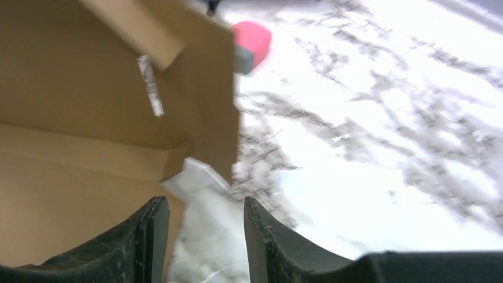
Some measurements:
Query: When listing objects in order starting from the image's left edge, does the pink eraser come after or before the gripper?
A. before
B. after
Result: B
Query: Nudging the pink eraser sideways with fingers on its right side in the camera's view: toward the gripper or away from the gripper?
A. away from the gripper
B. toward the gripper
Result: B
